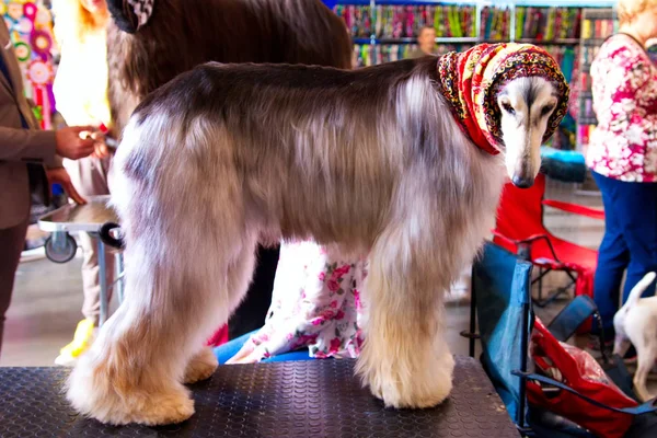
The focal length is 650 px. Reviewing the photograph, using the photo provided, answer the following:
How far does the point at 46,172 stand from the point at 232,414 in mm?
1021

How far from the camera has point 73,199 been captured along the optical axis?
2.33 meters

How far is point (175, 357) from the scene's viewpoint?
1.13 m

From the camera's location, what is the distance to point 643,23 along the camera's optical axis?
2496mm

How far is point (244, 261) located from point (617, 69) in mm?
1915

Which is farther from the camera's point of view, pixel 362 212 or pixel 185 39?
pixel 185 39

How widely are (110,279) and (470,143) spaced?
2.45 meters

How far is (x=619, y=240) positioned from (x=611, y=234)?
41 mm

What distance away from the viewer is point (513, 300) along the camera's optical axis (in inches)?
57.9

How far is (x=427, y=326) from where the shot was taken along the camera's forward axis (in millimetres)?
1130

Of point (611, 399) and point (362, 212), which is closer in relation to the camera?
point (362, 212)

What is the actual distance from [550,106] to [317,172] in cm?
38

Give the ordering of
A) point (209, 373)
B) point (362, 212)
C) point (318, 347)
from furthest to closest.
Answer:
point (318, 347) > point (209, 373) > point (362, 212)

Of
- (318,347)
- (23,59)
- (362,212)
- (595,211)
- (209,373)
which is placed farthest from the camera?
(23,59)

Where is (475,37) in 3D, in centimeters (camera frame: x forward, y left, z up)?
(577, -131, 161)

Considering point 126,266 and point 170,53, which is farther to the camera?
point 170,53

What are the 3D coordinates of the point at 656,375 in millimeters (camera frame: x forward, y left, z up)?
(2607, -1320, -628)

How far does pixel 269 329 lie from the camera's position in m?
1.68

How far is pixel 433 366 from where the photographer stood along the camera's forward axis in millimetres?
1186

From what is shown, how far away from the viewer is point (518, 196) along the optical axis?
11.9 feet

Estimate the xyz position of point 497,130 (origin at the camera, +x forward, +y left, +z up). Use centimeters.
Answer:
(98, -26, 13)

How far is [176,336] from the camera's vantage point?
43.4 inches

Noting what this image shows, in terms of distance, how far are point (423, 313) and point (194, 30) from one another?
0.81 m
